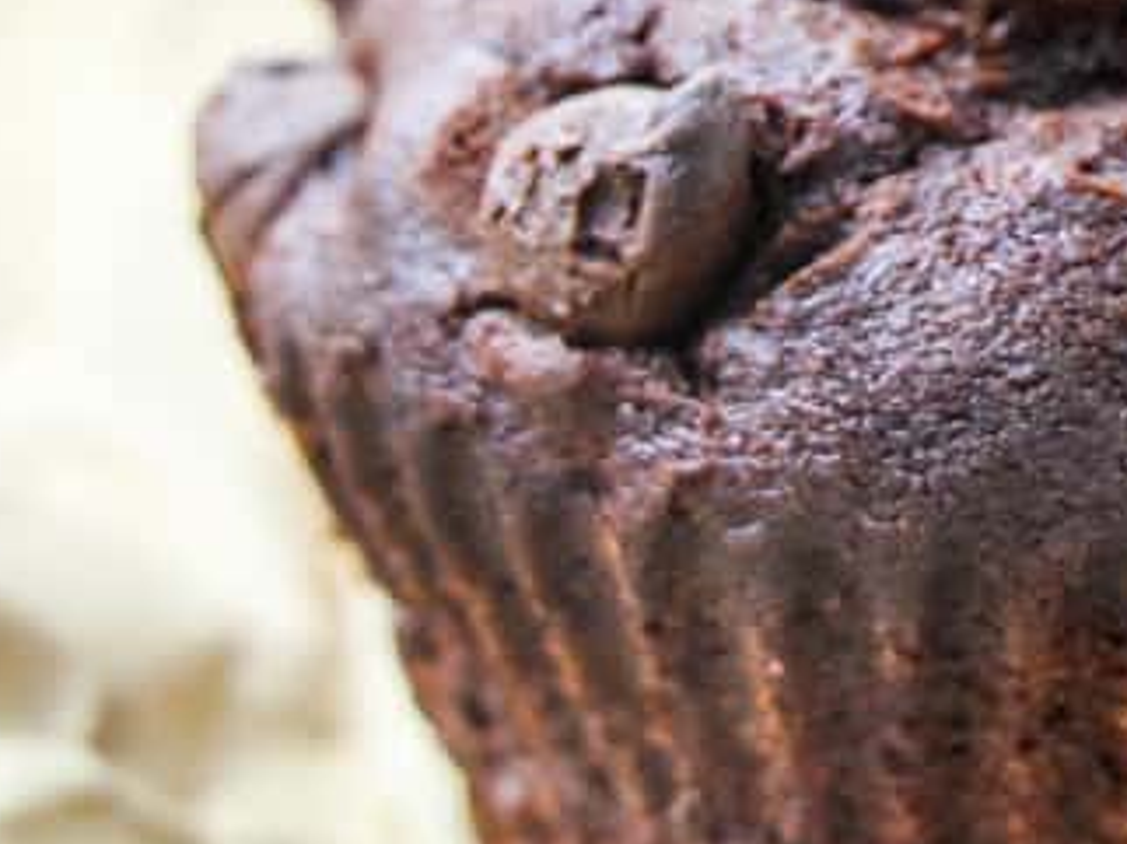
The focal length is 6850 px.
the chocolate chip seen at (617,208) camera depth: 0.257 metres
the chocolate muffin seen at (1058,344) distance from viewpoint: 0.256 metres
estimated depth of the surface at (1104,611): 0.258 metres
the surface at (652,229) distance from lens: 0.256 metres
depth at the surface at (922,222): 0.259 metres
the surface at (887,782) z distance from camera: 0.268 metres
